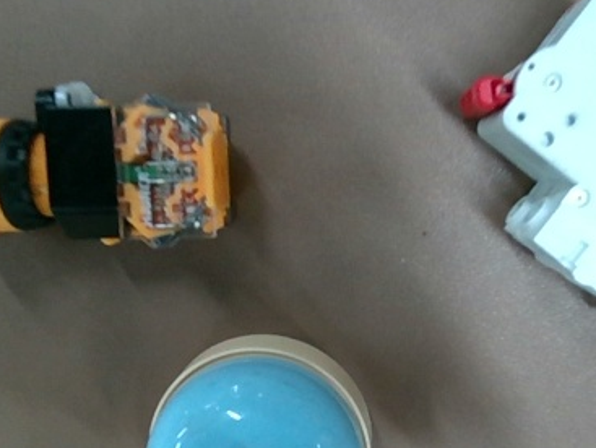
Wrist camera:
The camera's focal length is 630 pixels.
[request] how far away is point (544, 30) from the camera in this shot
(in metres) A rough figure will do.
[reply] 0.17
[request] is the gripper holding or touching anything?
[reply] can't tell, no fingers visible
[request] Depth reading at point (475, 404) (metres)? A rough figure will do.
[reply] 0.18
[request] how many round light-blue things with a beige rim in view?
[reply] just one
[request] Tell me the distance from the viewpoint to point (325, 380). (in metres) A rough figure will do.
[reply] 0.17
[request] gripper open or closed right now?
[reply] can't tell, gripper isn't in view
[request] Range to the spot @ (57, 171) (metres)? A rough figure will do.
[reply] 0.15
